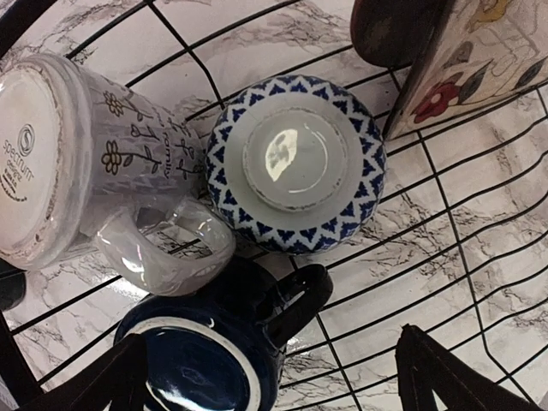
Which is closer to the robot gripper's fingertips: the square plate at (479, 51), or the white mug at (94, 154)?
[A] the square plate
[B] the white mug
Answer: B
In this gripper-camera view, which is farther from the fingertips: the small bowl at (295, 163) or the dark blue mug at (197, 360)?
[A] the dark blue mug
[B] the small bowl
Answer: B
